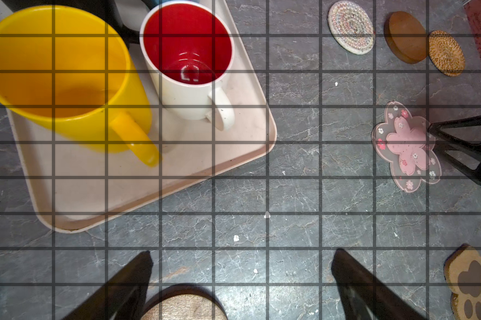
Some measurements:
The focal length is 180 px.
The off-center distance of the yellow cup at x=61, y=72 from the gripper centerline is 15.9 cm left.
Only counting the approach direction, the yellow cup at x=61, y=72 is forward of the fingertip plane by 11.8 cm.
